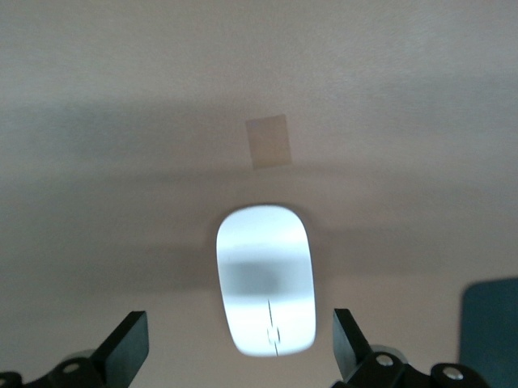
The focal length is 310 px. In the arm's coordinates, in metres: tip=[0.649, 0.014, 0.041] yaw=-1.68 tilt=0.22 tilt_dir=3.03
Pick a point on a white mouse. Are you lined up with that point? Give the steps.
White mouse: at (263, 255)
Where the gripper would land: (245, 271)
Offset right in the picture ≈ 0.012 m
Offset up in the picture ≈ 0.011 m
Picture right, in the arm's axes = (cos(yaw), sin(yaw)) = (cos(-1.68), sin(-1.68)) = (-0.109, -0.994)
Picture up, in the arm's axes = (-sin(yaw), cos(yaw)) = (0.994, -0.109)
Move = offset right × picture right + offset up × picture up = 0.012 × (-0.109, -0.994) + 0.011 × (0.994, -0.109) = (0.010, -0.013) m
New position = tip + move = (0.649, 0.014) + (0.010, -0.013) = (0.659, 0.001) m
Length of the move = √(0.010² + (-0.013)²) = 0.016 m
Lined up (within 0.02 m)? 0.016 < 0.02, so yes
